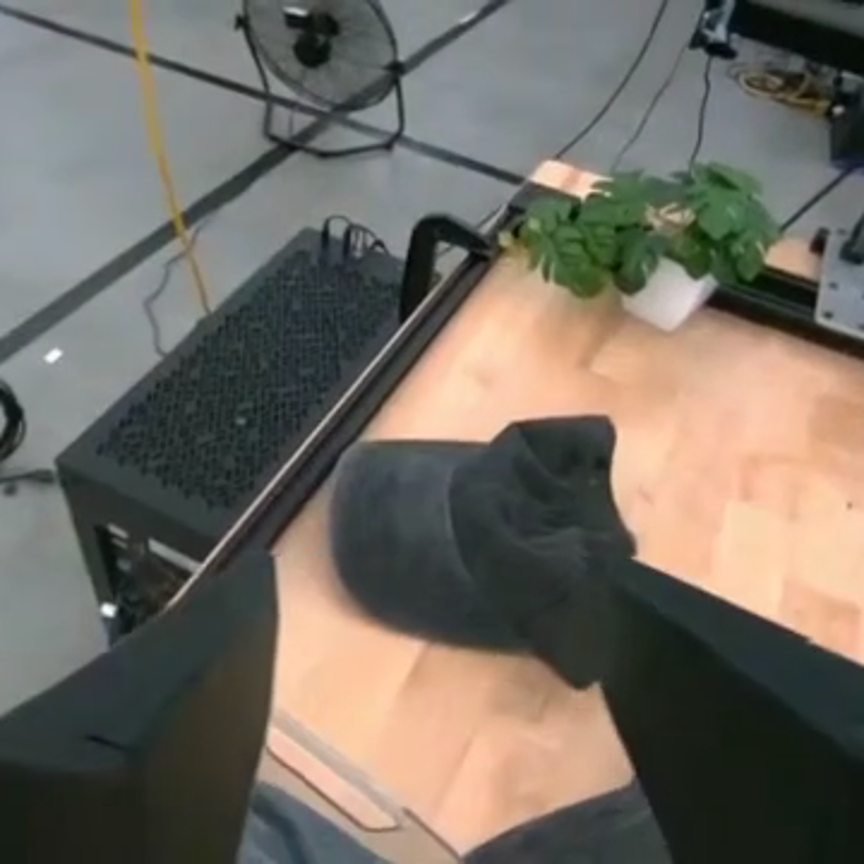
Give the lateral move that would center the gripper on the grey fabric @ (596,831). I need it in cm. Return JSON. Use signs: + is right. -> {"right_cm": 10.8}
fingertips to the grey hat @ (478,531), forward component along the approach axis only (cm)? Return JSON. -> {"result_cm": 31.8}
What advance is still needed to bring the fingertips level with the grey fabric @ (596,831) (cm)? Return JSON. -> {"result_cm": 18.8}
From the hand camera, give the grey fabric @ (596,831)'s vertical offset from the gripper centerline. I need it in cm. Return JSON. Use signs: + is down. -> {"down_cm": 24.7}
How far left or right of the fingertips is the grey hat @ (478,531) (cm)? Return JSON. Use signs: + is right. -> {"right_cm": 6.5}
